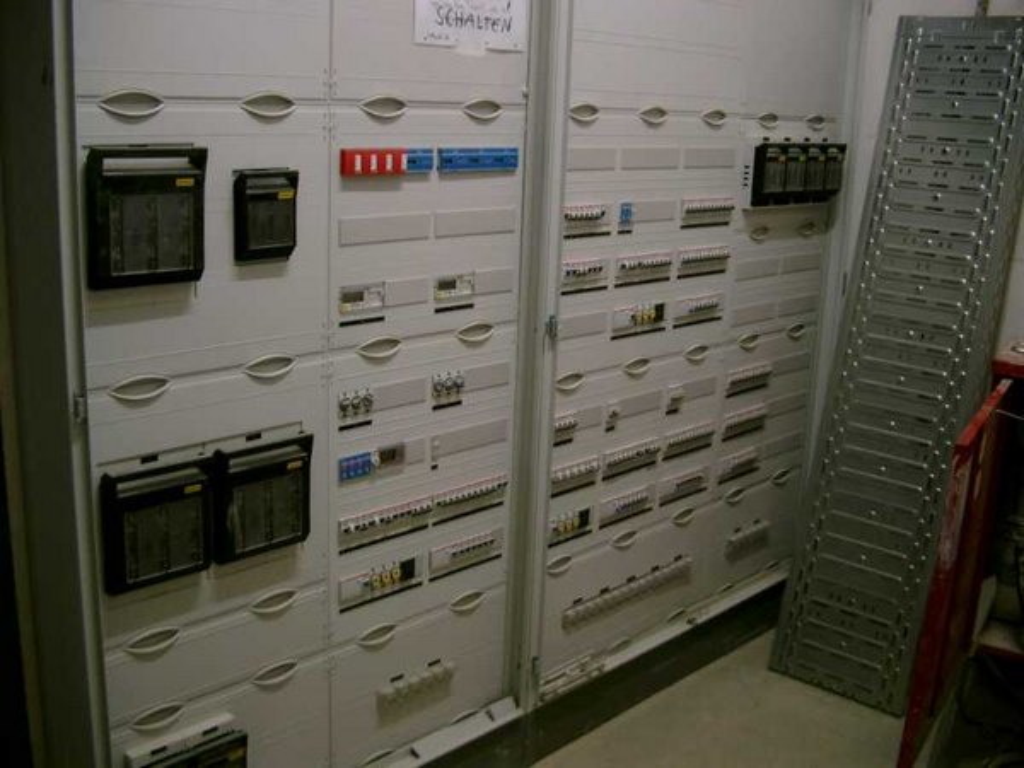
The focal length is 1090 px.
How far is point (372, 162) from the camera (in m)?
2.00
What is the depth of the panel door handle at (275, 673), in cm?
207.3
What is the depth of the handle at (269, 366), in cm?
192.0
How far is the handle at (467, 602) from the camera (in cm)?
241.3
